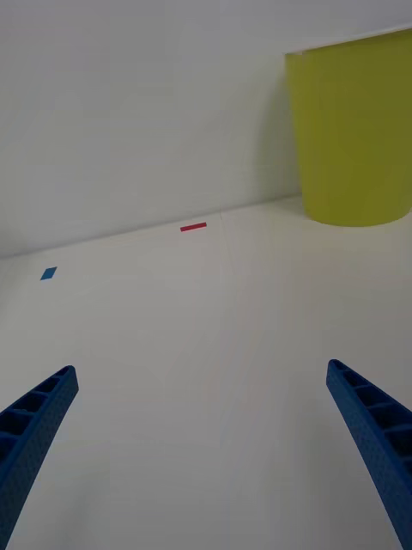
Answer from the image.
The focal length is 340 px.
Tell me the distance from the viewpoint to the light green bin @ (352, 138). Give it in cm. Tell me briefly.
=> Roughly 41.1 centimeters from the viewpoint.
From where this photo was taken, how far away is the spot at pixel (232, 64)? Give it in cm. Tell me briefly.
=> Somewhere near 50.9 centimeters.
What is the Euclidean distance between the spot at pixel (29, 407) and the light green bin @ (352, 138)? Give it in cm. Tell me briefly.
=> Around 43.6 centimeters.
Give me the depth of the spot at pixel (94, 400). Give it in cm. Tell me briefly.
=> Its depth is about 29.3 centimeters.
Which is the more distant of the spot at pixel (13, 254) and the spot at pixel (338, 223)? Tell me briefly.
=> The spot at pixel (13, 254), it's more distant.
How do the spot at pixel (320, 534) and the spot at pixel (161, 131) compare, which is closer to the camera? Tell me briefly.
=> I'd say the spot at pixel (320, 534).
